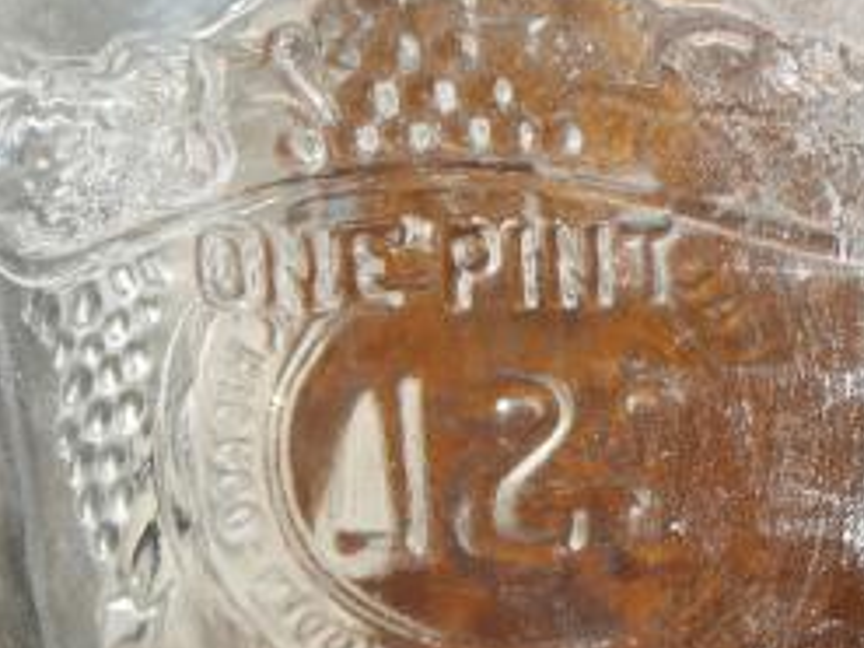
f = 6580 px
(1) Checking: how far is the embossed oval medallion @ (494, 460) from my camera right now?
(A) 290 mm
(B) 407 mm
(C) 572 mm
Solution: (C) 572 mm
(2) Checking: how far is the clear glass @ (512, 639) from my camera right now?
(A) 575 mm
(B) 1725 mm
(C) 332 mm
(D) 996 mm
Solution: (A) 575 mm
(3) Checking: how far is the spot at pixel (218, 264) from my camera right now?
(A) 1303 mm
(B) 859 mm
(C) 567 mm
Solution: (C) 567 mm
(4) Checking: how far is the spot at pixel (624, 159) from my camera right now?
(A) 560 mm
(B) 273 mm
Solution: (A) 560 mm
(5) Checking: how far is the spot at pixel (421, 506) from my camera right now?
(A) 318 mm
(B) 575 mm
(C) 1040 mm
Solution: (B) 575 mm
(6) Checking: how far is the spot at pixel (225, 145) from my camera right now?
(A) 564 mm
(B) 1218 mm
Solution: (A) 564 mm
